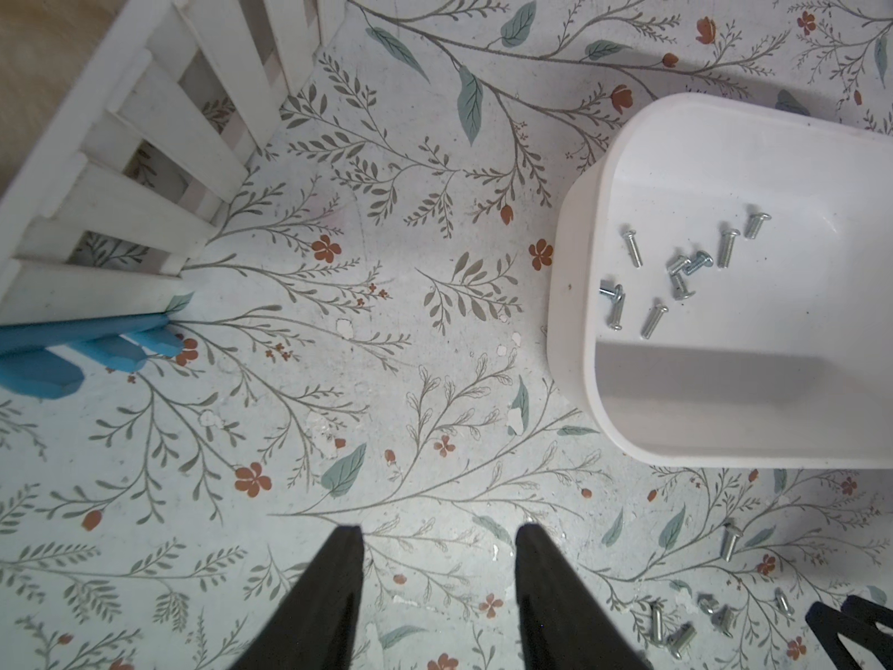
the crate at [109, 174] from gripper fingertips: 136 mm
